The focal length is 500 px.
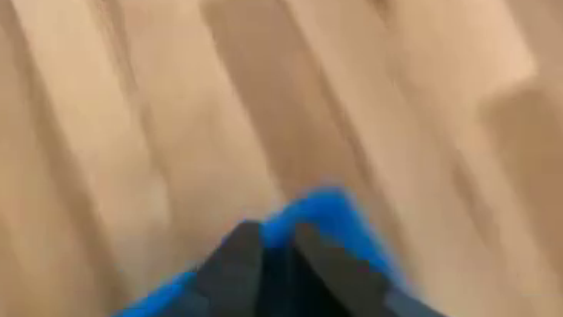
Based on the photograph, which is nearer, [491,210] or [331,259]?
[331,259]

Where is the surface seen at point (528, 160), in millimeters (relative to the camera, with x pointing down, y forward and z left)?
(1, 240, -112)

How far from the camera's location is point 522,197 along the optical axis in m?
0.240

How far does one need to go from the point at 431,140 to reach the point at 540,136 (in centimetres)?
4.9

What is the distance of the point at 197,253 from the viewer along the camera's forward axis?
9.45 inches

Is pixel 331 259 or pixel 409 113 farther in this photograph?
pixel 409 113

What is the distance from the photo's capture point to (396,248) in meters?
0.239

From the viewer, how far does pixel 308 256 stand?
8.8 centimetres

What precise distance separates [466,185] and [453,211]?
14 mm

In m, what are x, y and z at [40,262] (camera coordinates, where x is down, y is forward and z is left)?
(0.053, 0.241, 0.122)

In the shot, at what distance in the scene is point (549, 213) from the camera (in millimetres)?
239

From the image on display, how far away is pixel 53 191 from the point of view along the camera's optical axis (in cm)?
24.2

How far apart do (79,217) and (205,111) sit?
8.3cm

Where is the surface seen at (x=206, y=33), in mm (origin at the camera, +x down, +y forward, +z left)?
(-62, 243, 37)

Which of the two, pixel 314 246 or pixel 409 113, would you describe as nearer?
pixel 314 246

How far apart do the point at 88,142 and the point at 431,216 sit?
6.68 inches

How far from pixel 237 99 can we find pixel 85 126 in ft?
0.257

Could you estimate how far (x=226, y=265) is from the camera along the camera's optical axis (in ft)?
0.262

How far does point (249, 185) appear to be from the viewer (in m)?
0.241

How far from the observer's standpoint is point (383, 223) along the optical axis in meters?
0.240

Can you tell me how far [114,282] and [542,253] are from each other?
0.201 m
